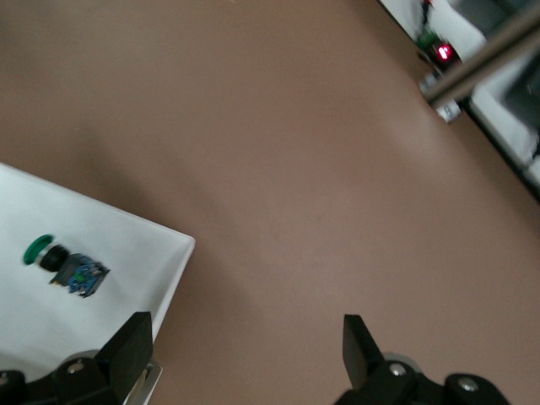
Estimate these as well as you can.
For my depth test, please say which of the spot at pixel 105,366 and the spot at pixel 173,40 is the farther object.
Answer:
spot at pixel 173,40
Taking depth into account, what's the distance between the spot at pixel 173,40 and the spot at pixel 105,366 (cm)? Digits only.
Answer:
49.3
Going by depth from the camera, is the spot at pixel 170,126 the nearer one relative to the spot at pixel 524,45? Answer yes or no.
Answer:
no
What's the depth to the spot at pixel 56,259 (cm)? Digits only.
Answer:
34.2
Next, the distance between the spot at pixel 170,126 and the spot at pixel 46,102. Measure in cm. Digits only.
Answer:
17.7
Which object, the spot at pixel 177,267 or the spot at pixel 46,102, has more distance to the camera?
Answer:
spot at pixel 46,102
